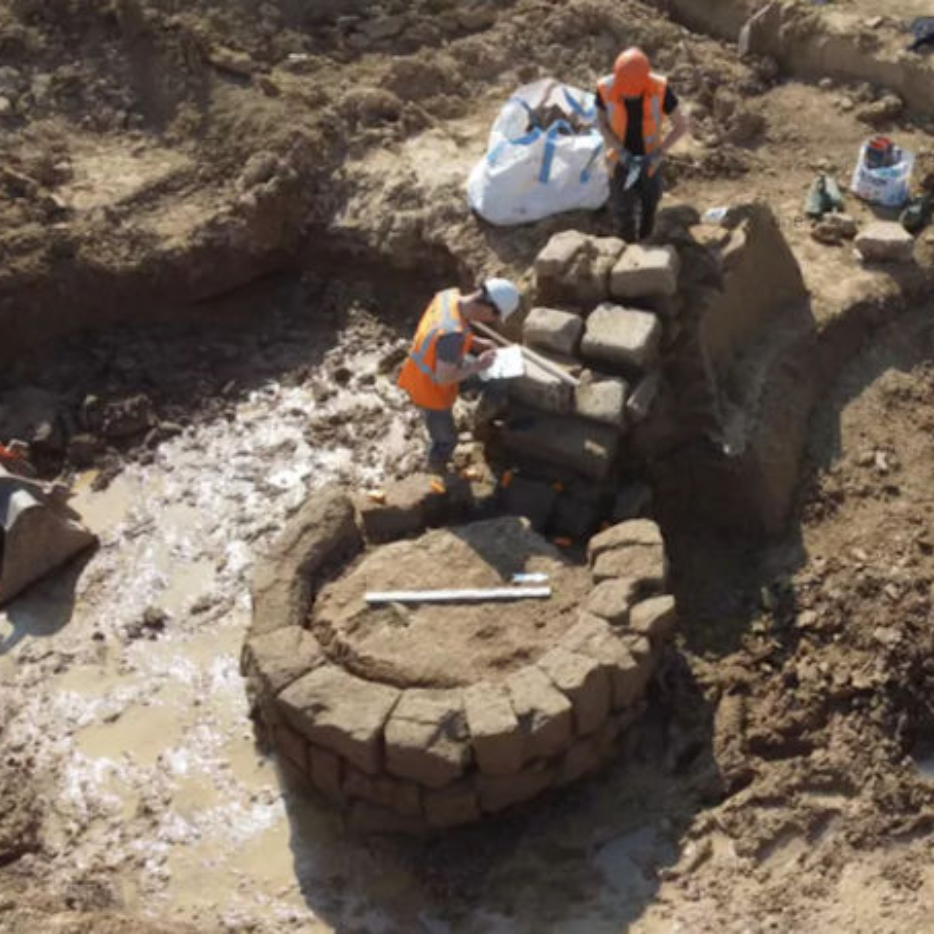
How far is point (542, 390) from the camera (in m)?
6.914
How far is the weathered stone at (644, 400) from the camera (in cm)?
699.6
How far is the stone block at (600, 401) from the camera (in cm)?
687.1
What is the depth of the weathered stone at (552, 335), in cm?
711.3
